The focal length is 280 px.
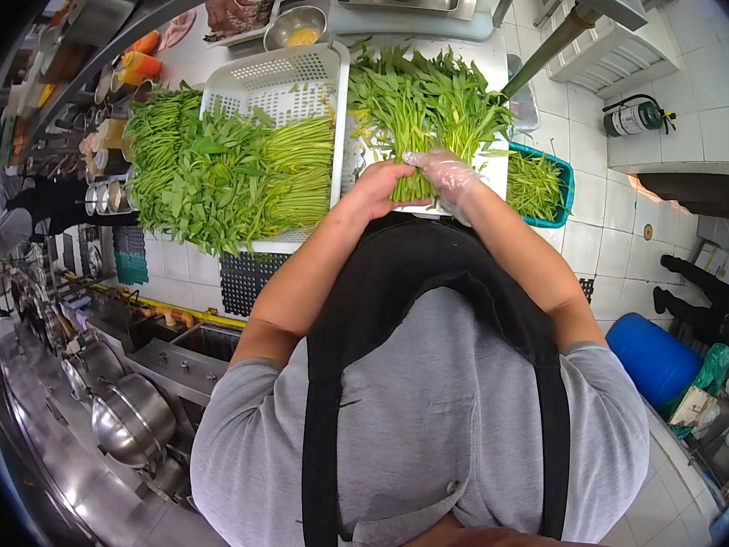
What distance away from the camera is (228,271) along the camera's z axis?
1.663 meters

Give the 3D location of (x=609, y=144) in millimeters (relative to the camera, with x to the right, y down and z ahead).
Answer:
(1505, -801, 1089)

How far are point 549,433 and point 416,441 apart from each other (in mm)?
104

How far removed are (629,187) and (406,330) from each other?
1982 millimetres

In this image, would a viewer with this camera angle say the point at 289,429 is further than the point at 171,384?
No

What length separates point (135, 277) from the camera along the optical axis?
1929 mm

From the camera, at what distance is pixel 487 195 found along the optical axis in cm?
39.9

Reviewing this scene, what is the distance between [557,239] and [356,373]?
1571mm

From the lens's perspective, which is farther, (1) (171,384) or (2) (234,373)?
(1) (171,384)

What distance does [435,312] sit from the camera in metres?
0.269

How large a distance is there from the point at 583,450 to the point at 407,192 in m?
0.457

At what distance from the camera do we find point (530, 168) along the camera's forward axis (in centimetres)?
88.1

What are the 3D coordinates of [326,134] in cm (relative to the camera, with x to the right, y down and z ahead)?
(-8.3, -29.4, 53.9)

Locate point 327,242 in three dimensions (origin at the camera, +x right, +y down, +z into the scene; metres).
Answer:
(-0.057, -0.047, 0.428)

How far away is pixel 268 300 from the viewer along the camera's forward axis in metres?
0.400

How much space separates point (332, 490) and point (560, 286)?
0.370 meters

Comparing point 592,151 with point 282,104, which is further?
point 592,151

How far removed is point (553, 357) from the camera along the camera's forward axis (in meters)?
0.203

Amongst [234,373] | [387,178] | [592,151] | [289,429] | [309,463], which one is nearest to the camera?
[309,463]

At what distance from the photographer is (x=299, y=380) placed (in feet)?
0.753

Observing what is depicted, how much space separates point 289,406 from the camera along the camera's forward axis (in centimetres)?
20.2

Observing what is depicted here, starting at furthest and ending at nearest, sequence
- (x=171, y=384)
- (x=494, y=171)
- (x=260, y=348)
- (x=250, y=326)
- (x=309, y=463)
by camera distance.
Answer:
(x=171, y=384), (x=494, y=171), (x=250, y=326), (x=260, y=348), (x=309, y=463)

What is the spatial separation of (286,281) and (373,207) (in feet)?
0.603
